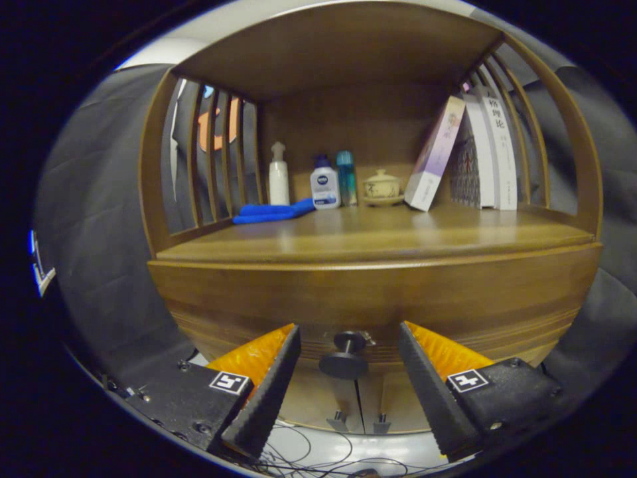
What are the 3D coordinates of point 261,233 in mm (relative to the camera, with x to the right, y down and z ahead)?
(-75, -8, 274)

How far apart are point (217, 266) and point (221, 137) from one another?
1.180 feet

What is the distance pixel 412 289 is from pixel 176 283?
0.817 ft

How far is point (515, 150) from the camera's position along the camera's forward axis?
20.2 cm

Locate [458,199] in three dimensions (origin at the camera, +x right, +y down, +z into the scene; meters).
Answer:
(0.288, -0.098, 0.371)

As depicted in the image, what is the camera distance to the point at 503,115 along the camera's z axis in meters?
0.19

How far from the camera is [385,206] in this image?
0.39 meters

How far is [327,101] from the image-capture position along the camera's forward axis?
43.4 centimetres

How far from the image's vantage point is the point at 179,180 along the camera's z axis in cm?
100.3

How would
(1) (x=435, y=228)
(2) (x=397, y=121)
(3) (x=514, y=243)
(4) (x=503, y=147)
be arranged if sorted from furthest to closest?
(2) (x=397, y=121) → (4) (x=503, y=147) → (1) (x=435, y=228) → (3) (x=514, y=243)

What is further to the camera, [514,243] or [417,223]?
[417,223]

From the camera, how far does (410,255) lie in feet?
0.43

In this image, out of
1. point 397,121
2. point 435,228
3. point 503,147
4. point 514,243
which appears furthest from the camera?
point 397,121

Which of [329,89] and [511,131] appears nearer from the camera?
[511,131]

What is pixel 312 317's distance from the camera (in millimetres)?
161

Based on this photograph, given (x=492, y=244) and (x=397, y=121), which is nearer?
(x=492, y=244)

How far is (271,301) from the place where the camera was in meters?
0.17

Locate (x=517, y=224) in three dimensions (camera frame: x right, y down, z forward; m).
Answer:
(0.209, -0.019, 0.152)

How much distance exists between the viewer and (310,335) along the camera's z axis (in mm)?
168

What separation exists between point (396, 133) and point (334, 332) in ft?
1.57

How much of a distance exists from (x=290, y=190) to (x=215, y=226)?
23.1 centimetres

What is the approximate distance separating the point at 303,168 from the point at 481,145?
39.9 cm

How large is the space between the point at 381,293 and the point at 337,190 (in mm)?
353
